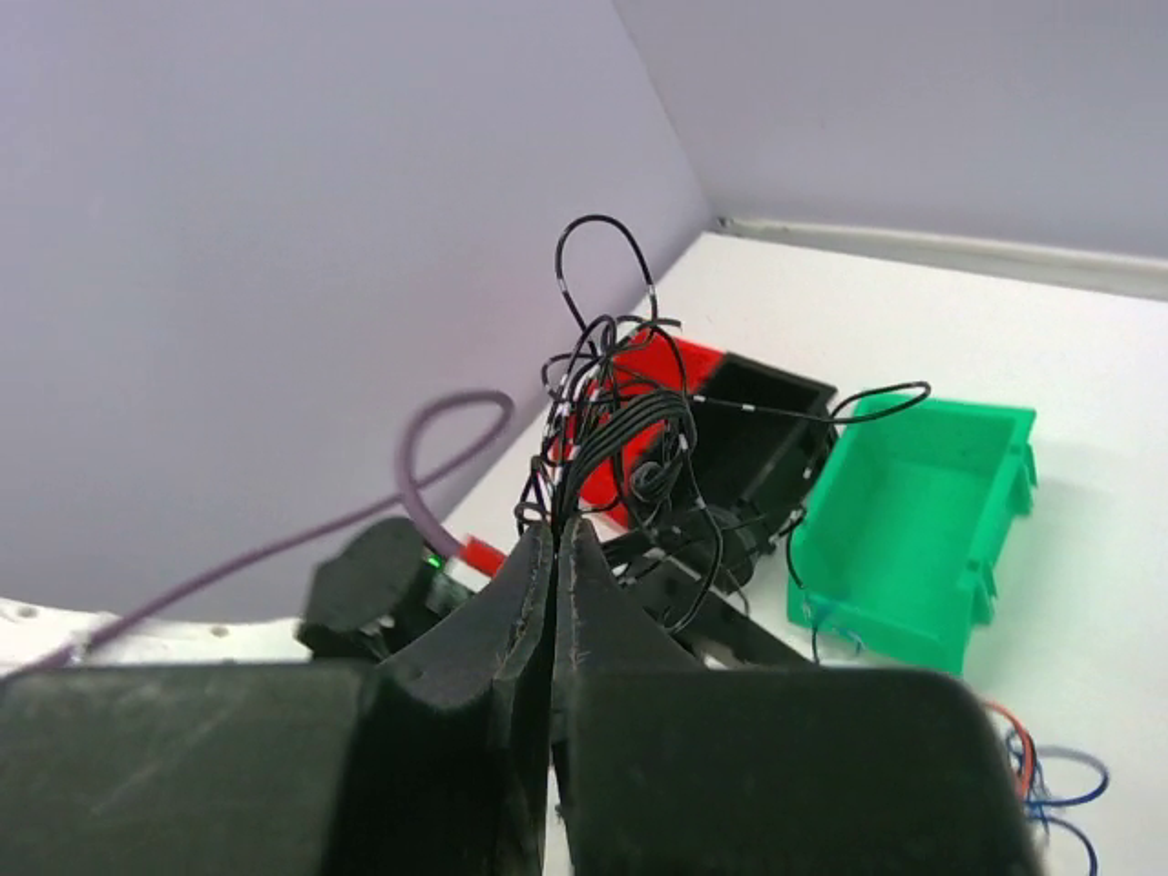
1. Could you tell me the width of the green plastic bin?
Best guess: 122mm.
